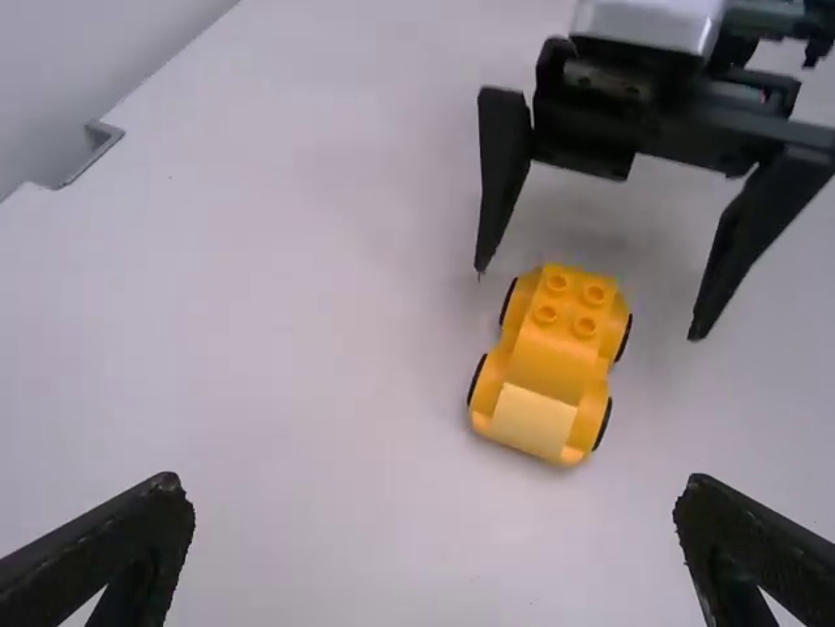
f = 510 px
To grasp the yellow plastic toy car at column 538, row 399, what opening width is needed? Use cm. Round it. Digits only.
5
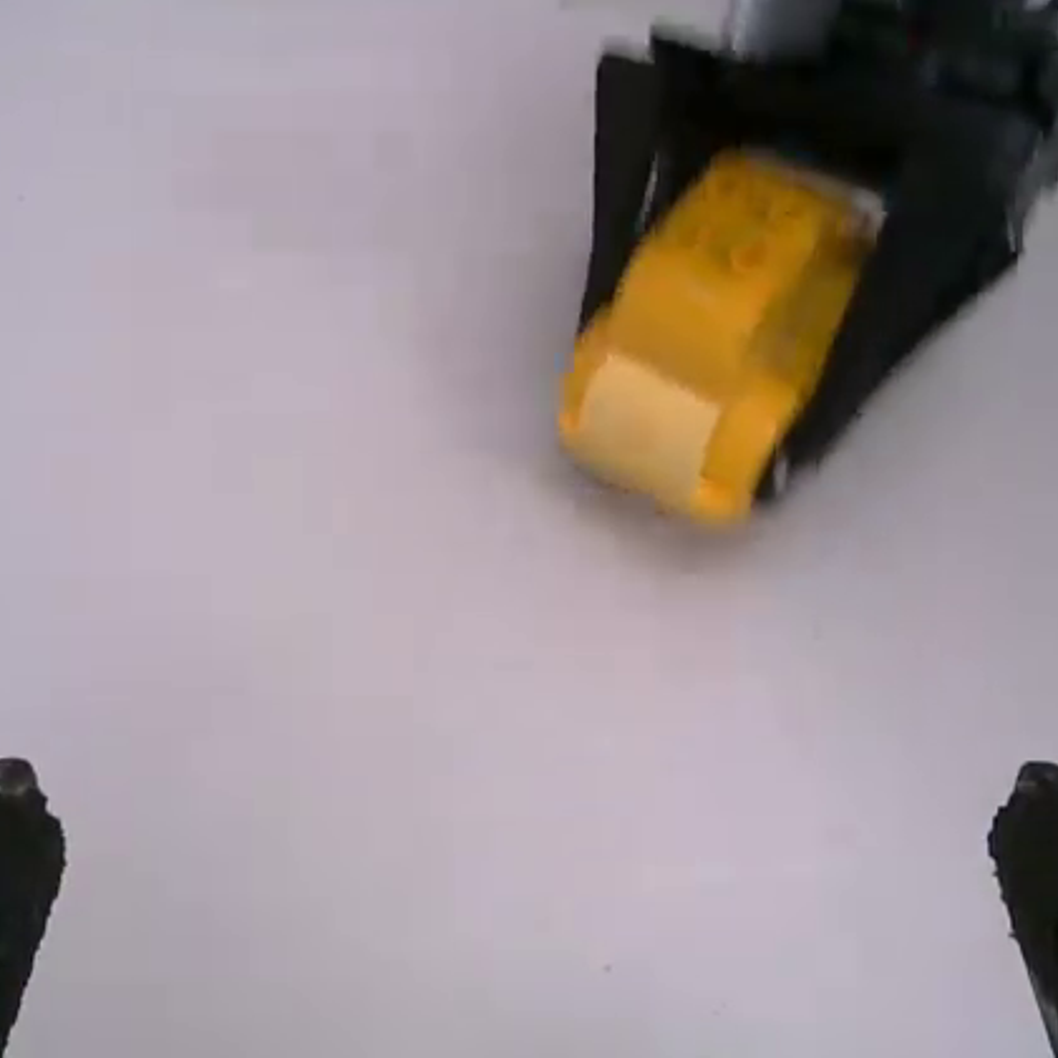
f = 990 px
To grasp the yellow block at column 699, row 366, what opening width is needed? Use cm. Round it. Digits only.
5
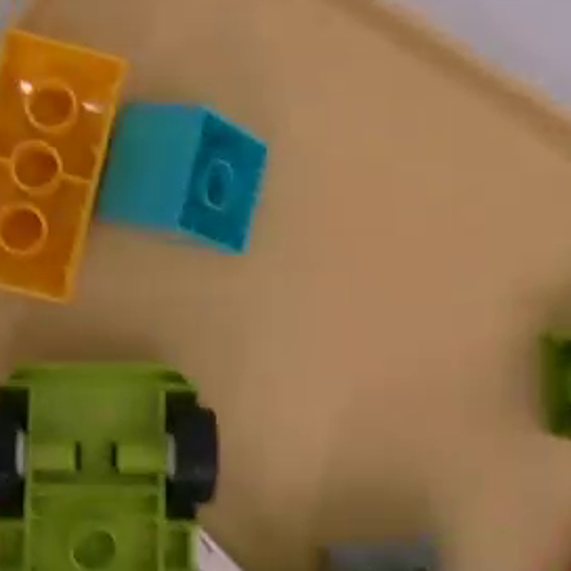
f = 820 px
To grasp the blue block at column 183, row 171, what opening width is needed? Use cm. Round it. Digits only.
4
